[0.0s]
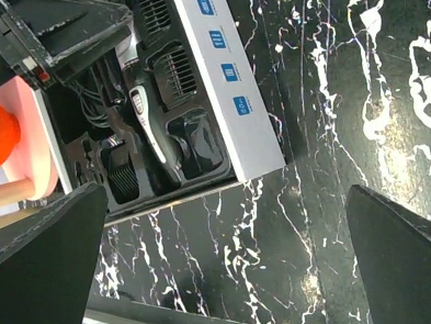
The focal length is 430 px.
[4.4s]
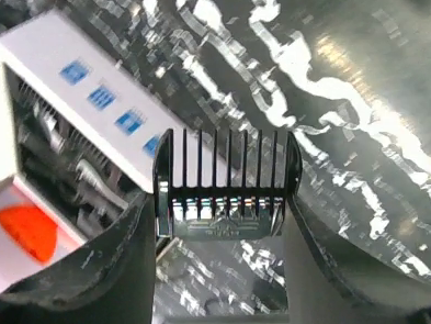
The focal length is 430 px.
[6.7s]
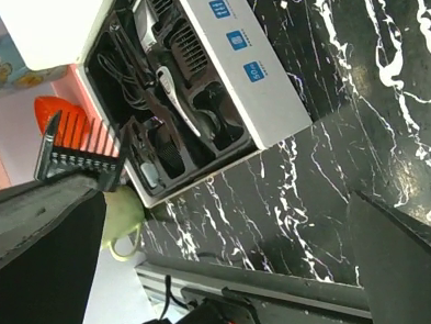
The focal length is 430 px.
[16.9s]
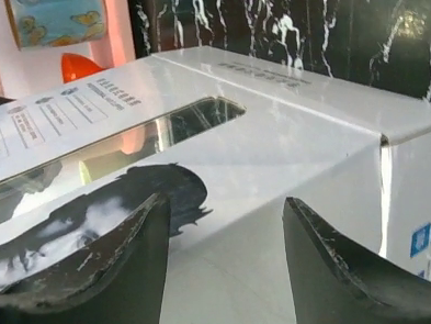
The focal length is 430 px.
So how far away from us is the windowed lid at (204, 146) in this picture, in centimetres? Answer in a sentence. That's 20.9 cm.
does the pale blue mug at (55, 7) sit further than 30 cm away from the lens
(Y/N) Y
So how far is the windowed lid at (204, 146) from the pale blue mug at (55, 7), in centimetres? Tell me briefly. Around 41.4 cm.
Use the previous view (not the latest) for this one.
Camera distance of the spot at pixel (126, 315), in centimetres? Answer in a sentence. It's roughly 89.8 cm from the lens.
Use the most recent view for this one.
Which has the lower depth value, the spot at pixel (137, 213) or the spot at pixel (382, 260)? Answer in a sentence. I'd say the spot at pixel (382, 260).
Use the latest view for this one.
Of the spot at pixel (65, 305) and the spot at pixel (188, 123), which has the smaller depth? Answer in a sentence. Pretty sure it's the spot at pixel (65, 305).
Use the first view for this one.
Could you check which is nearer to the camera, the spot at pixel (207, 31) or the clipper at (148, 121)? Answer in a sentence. The spot at pixel (207, 31) is nearer the lens.
